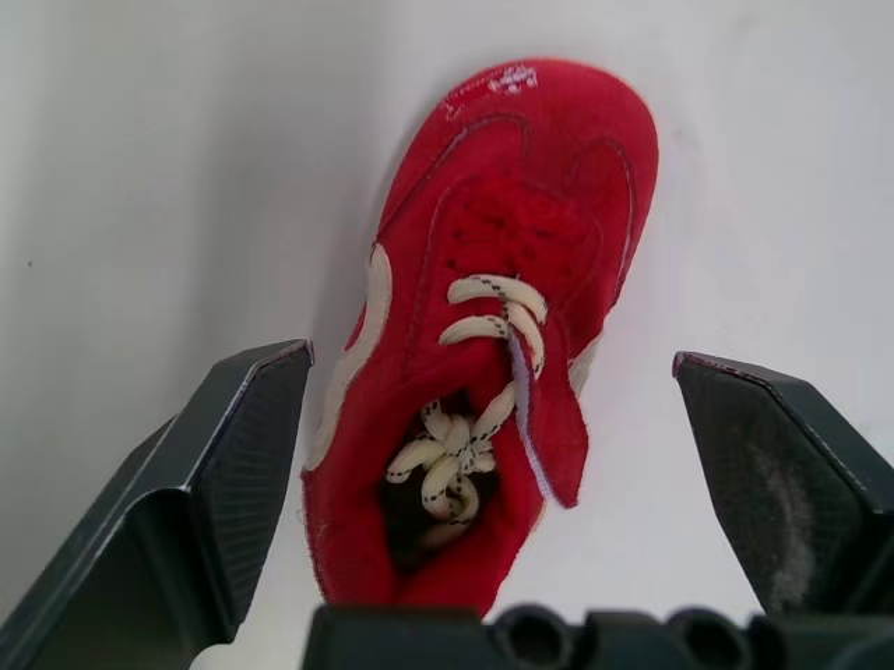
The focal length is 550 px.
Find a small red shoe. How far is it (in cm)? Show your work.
Position in the image: (513, 217)
Endpoints: (364, 310), (588, 365)
Size in pixels = sqrt((588 - 364)^2 + (365 - 310)^2) = 231 px
Actual size: about 5.3 cm
Depth = focal length * actual size / size in pixels = 550 * 5.3 / 231 = 12.6 cm
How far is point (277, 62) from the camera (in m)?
0.140
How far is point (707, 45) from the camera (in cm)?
15.0
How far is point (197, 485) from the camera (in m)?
0.061
